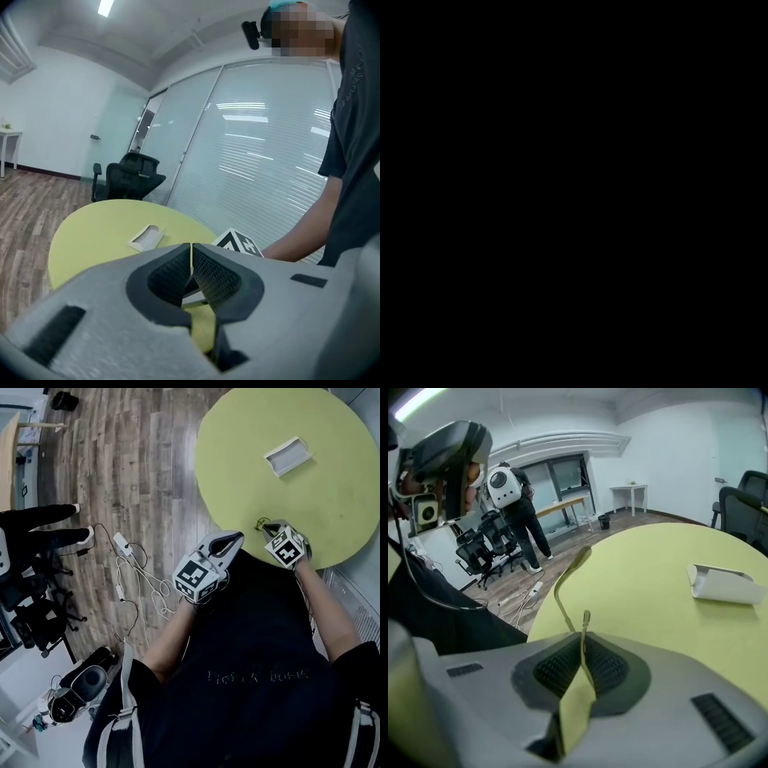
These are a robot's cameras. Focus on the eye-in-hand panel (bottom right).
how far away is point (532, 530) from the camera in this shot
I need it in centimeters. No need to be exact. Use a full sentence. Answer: Looking through the camera, point (532, 530) is about 138 cm away.
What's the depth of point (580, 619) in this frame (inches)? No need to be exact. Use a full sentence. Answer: From the lens, point (580, 619) is about 7 in away.
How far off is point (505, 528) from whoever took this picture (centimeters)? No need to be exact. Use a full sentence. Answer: Looking through the camera, point (505, 528) is about 160 cm away.
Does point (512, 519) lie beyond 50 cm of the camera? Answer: Yep
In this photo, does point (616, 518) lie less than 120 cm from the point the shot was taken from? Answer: Nope
